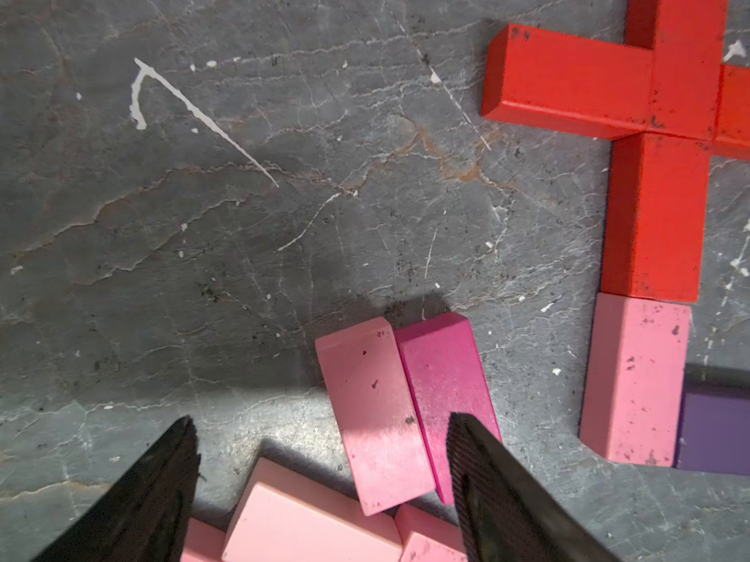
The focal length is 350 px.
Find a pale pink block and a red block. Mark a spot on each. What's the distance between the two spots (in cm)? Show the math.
Pale pink block: pixel (359, 352), depth ~ 12.5 cm
Red block: pixel (656, 198), depth ~ 13.3 cm
Difference in the image plane ~ 12.6 cm
Depth difference = 13.3 - 12.5 = 0.8 cm
Straight-line distance = sqrt(difference in the image plane**2 + depth difference**2) = sqrt(12.6**2 + 0.8**2) = 12.6 cm
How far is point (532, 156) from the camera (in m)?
0.144
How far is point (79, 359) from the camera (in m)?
0.130
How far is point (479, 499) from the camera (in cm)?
7.4
